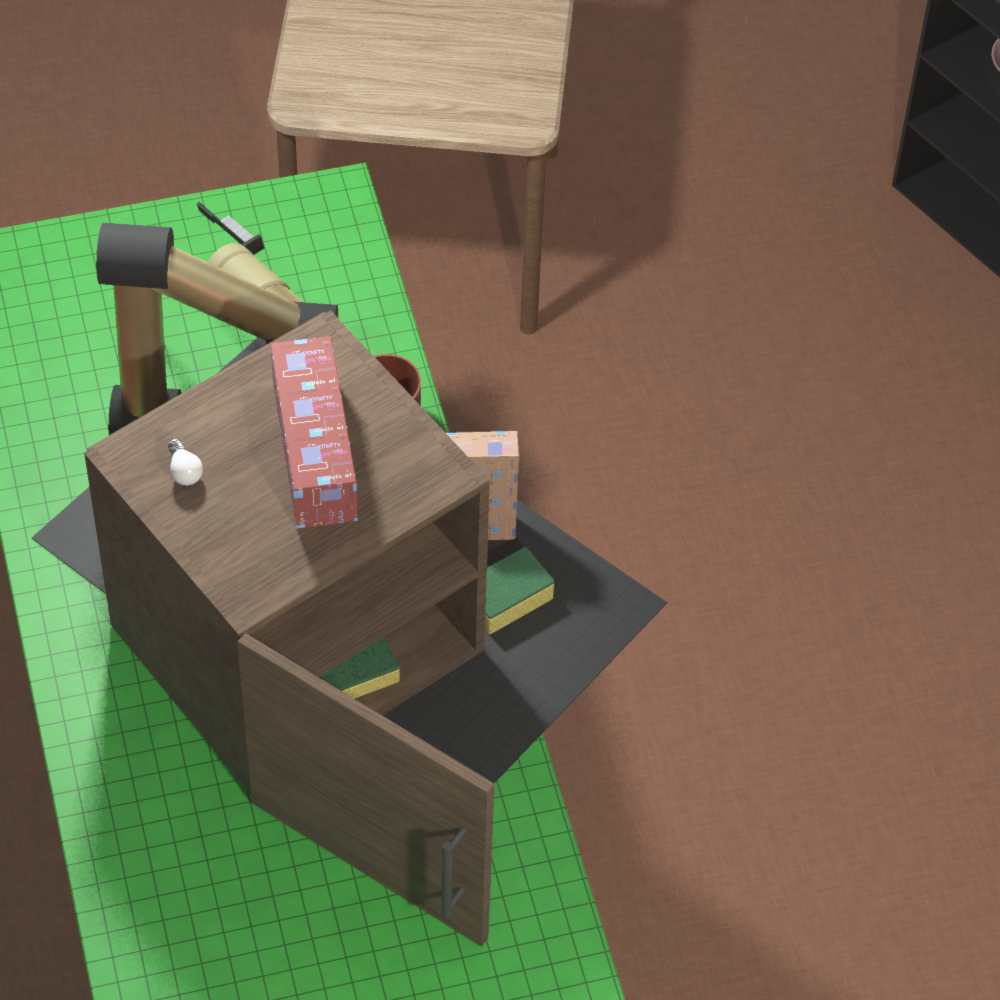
Operator: Which sits further from the lens, the bulb located at (184, 464) or pixel (119, 214)?
Robot: pixel (119, 214)
Operator: Report the depth value at the sponge located at (515, 589). Use meters.
Robot: 3.69 m
Operator: Tell me the distance from the viewpoint to the box located at (314, 432). Use meters.
Robot: 3.33 m
Operator: does pixel (118, 617) exceed 3 m in distance from the camera
Answer yes or no.
Robot: yes
